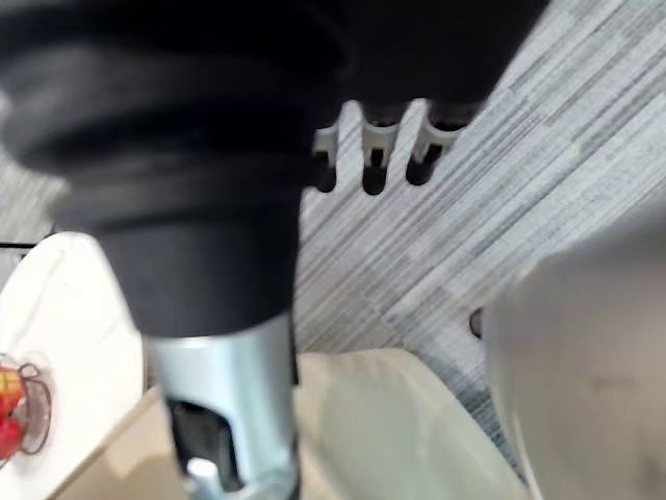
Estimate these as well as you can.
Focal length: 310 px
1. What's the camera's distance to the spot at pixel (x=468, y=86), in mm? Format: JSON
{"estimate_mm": 89}
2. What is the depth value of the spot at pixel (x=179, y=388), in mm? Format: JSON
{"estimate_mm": 62}
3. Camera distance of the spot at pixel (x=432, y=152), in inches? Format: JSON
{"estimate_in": 5.9}
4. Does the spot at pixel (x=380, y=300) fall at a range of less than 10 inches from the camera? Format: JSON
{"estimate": false}
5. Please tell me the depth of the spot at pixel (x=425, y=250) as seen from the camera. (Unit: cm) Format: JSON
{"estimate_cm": 57.6}
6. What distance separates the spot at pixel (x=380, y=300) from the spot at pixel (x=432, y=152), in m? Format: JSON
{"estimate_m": 0.462}
